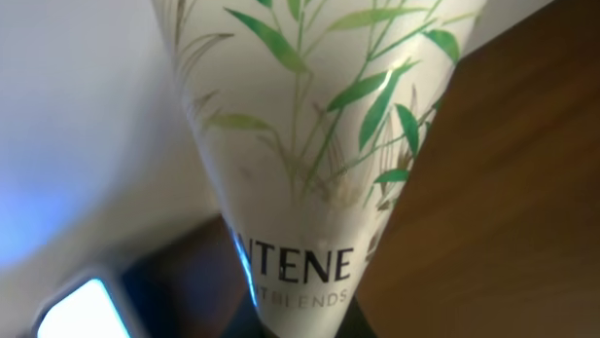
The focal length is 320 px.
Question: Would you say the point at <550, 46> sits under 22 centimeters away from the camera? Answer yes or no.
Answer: no

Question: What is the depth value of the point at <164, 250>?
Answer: Somewhere near 34.4 centimeters.

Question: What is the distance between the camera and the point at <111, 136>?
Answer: It's about 21.3 centimeters away.

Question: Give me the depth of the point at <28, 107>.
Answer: About 17.5 centimeters.

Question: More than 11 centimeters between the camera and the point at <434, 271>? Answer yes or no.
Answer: yes

